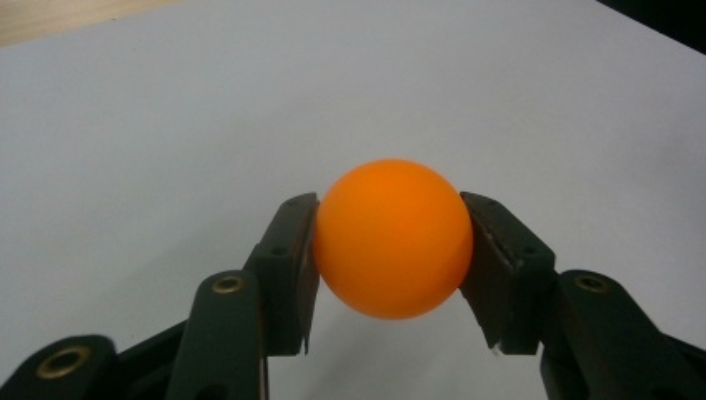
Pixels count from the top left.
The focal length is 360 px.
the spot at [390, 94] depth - 9.5 inches
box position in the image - not visible
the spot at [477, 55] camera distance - 11.1 inches
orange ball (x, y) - [392, 239]
